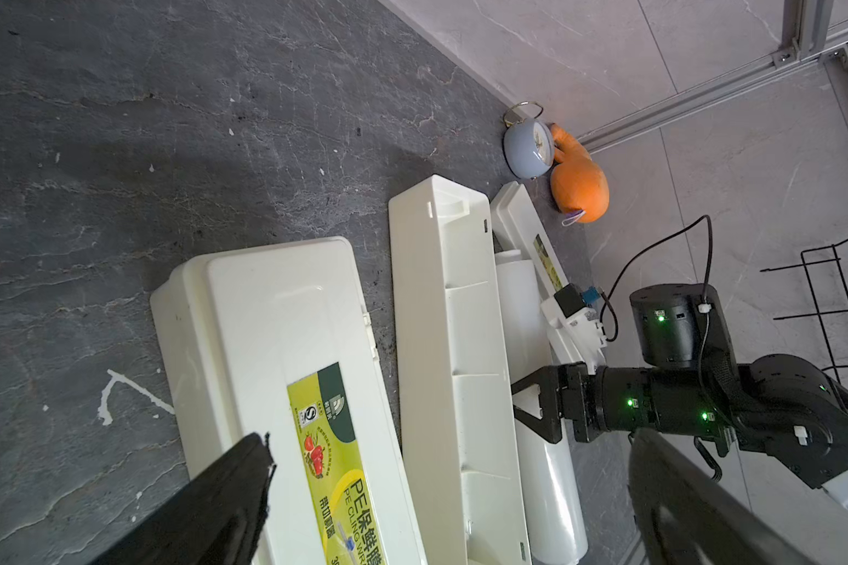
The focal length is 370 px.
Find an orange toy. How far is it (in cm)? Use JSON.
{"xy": [576, 180], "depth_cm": 66.2}
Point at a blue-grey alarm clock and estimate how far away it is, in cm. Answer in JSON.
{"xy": [529, 138], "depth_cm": 56.5}
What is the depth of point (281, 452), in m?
0.163
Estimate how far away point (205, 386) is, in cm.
15.8
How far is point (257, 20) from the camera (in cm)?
30.2
